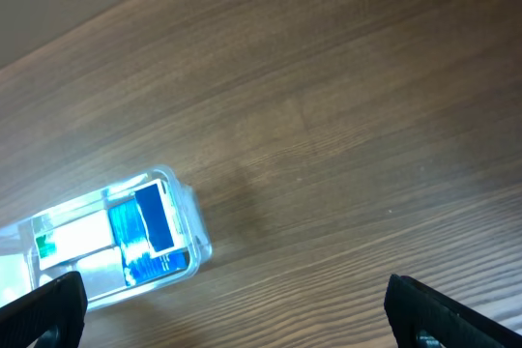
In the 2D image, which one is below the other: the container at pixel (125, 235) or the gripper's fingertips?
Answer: The gripper's fingertips.
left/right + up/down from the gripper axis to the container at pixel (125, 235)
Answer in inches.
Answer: Left: 6.4 in, then down: 7.1 in.
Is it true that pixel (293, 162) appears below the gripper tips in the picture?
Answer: No.
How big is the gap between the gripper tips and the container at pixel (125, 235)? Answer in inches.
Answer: 14.5 in.
